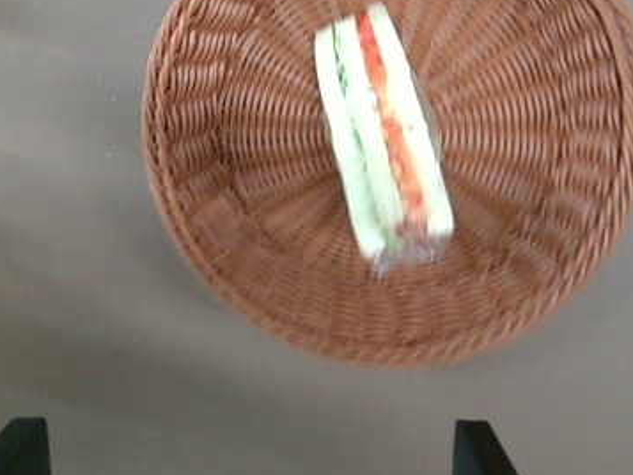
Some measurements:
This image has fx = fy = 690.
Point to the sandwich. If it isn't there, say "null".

(382, 149)

